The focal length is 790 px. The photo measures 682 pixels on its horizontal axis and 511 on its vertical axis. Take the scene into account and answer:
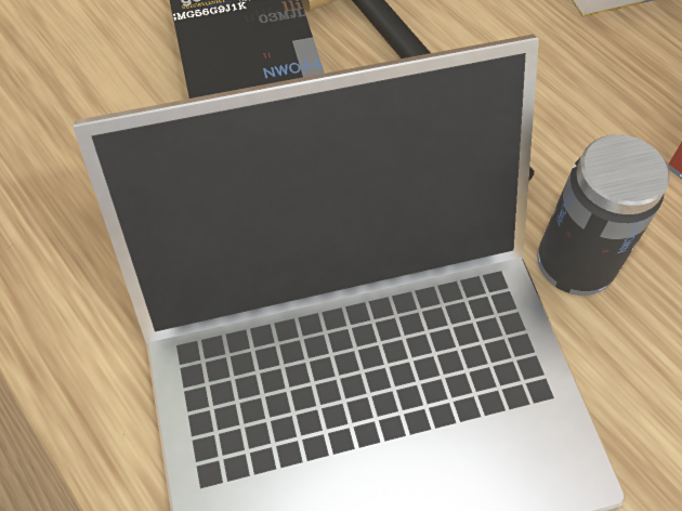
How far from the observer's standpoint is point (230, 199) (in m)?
0.54

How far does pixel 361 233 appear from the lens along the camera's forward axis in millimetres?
588

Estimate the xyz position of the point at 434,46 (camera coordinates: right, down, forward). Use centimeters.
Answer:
(9.2, -20.7, 77.9)

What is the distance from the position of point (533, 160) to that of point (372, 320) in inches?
8.74

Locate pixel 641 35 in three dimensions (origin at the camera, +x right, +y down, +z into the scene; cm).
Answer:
(30.0, -22.0, 78.8)

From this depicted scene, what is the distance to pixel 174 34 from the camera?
2.575 feet

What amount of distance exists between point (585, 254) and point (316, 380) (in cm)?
22.0

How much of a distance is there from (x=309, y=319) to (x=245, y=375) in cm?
6.5

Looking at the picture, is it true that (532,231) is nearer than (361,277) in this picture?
No

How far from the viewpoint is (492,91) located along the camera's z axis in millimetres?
542

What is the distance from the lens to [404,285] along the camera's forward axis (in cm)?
62.9

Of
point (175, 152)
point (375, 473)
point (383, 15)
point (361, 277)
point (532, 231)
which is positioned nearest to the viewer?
point (175, 152)

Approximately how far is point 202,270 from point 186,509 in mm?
167

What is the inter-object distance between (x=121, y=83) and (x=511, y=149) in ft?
1.27

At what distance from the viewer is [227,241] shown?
564 millimetres

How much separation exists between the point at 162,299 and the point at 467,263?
0.24 meters

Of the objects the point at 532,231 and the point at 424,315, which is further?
the point at 532,231

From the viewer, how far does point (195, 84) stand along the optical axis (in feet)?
2.34

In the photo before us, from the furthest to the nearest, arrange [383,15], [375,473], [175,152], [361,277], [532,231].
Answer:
[383,15], [532,231], [361,277], [375,473], [175,152]

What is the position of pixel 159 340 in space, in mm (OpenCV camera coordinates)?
(-139, 65, 604)

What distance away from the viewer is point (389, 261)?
0.61m

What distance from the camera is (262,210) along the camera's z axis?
555 mm

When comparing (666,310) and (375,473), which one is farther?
(666,310)
